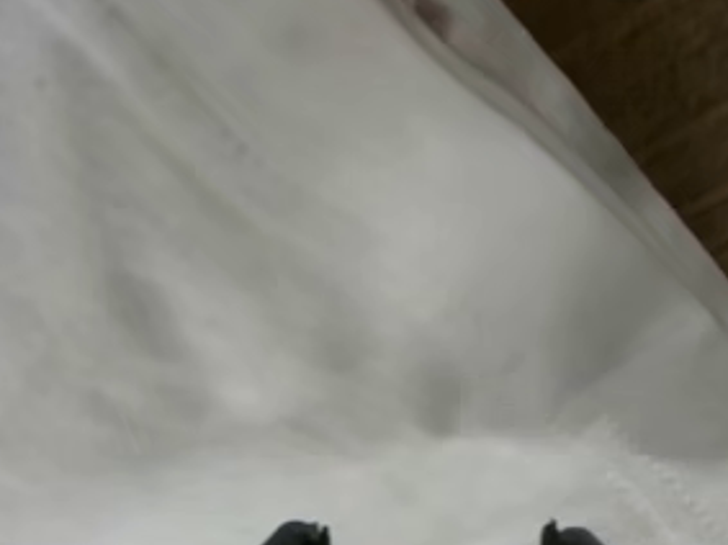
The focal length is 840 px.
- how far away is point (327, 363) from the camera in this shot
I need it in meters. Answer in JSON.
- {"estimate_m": 0.114}
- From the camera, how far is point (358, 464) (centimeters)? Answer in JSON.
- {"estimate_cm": 12.4}
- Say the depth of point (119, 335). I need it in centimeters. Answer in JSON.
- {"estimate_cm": 11.4}
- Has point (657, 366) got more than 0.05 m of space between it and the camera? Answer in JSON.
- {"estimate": true}
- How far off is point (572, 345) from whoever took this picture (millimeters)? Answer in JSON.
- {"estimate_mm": 108}
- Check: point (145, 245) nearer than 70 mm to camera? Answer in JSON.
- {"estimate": false}
